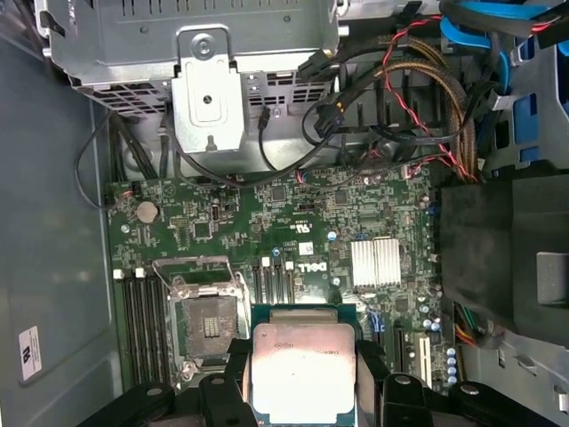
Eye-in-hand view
Q1. What is the distance between the camera and the surface at (205, 315)?
A1. 332mm

Q2. Camera-to-surface at (403, 390) range?
A2. 102mm

Q3. So how far away from us is the cpu at (302, 366) in this picture?
A3. 141mm

Q4. Of the two, the silver heatsink at (375, 261) and the surface at (212, 91), which one is farther back?
A4. the silver heatsink at (375, 261)

Q5. Could you figure out which of the open black socket at (206, 315) and the surface at (359, 341) is farther away?
A5. the open black socket at (206, 315)

Q6. Depth of the surface at (286, 203) from the viewer?
A6. 331mm

Q7. I'd like the distance from the camera to the surface at (223, 188).
A7. 331mm

